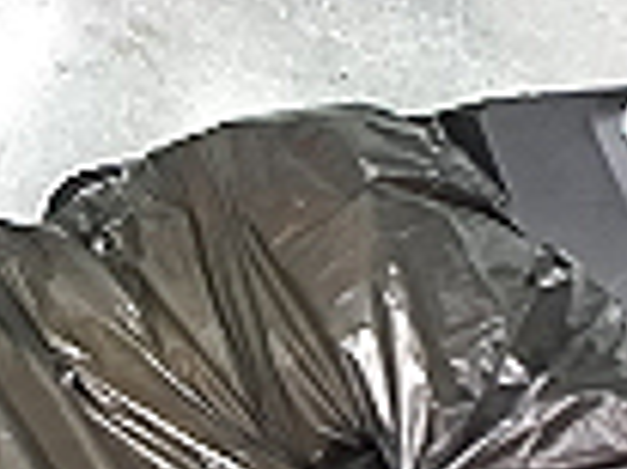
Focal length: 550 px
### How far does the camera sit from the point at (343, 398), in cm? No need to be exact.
around 12 cm

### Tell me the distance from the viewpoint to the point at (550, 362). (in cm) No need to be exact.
around 14 cm

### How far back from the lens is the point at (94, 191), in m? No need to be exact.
around 0.19 m

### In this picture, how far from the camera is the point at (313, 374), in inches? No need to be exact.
around 5 in

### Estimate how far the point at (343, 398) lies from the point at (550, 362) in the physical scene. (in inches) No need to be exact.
around 2 in

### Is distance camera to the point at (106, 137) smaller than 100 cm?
yep

